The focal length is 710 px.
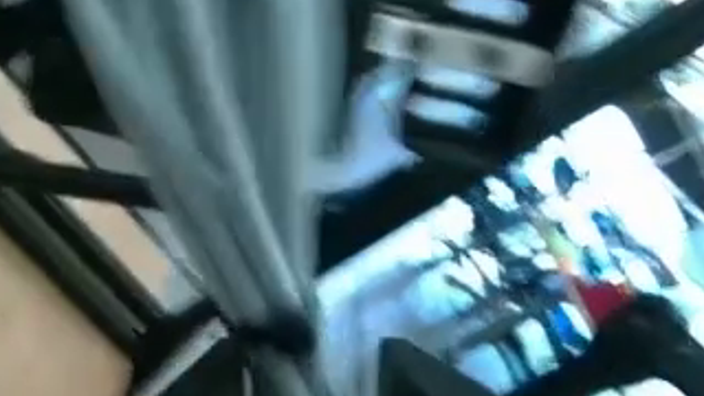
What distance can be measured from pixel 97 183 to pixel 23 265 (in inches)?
3.90

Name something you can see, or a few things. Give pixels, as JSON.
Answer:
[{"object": "dark tie", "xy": [271, 331]}]

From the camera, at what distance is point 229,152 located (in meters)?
0.10

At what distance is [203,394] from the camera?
0.08 m

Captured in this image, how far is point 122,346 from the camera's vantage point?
61.7cm

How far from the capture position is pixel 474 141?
0.664 ft

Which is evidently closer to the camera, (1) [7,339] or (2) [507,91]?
(2) [507,91]

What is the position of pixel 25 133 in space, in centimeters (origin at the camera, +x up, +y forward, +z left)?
(6.1, 62.1, 30.0)

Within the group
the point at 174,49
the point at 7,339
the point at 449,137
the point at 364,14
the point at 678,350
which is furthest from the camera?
the point at 678,350

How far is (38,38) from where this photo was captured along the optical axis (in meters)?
0.14

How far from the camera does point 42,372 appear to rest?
51.7 centimetres

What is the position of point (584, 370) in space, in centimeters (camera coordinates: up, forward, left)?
(-14.5, 62.2, -19.1)

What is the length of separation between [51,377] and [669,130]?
14.677ft

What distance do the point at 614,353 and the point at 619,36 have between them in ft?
0.84

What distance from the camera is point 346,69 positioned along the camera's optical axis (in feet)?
0.59

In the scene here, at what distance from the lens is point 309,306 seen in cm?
10.5

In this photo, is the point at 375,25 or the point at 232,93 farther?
the point at 375,25

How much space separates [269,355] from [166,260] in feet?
2.19
